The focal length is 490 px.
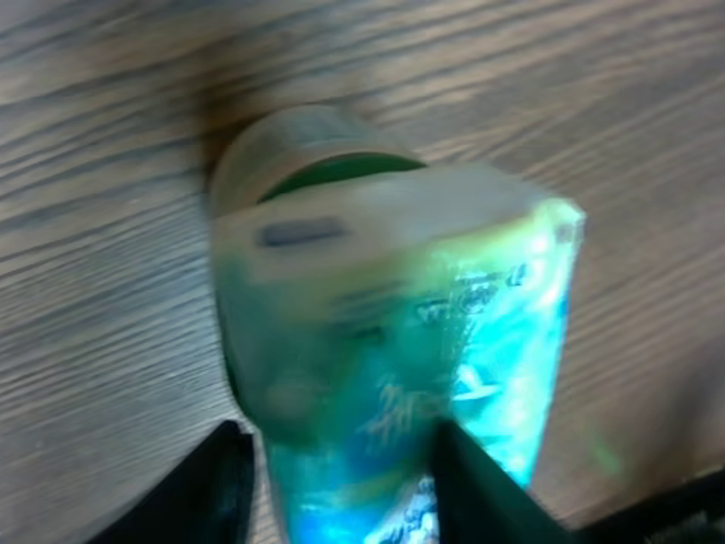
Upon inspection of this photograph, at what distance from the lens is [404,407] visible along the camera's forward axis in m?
0.088

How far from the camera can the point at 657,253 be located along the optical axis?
23.4 cm

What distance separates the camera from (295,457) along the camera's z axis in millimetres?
89

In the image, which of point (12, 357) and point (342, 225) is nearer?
point (342, 225)

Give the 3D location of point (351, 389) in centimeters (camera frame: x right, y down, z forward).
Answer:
(-0.2, 2.0, 8.4)

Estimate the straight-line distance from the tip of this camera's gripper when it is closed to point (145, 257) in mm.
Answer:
103

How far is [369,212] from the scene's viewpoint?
9.4cm

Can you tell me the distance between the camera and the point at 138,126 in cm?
14.2

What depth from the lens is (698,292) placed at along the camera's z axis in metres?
0.257

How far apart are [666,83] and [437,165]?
0.094 meters

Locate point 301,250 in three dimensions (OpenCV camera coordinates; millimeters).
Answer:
(-11, -4, 86)

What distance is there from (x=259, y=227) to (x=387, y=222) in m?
0.024

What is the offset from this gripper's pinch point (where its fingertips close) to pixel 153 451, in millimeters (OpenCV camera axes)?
(-83, 43, 109)

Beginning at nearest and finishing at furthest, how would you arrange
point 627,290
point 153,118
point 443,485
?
point 443,485 < point 153,118 < point 627,290

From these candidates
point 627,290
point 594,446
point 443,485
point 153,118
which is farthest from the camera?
point 594,446

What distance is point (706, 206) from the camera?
229mm

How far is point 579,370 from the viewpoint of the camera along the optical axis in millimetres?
260

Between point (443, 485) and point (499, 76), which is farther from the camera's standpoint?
point (499, 76)

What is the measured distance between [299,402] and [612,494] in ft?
1.078

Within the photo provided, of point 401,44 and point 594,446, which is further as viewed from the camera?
point 594,446

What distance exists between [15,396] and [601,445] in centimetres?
30.5

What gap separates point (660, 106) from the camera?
7.67 inches

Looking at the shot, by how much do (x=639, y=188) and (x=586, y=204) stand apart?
25mm

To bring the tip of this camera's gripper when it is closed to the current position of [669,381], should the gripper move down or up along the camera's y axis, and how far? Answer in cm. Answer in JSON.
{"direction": "down", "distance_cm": 2.8}

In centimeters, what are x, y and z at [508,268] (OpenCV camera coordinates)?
(2.6, -0.1, 8.9)

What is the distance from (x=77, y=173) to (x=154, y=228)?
1.11 inches

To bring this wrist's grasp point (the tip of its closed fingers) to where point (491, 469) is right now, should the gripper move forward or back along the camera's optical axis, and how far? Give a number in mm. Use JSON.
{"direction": "back", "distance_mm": 22}
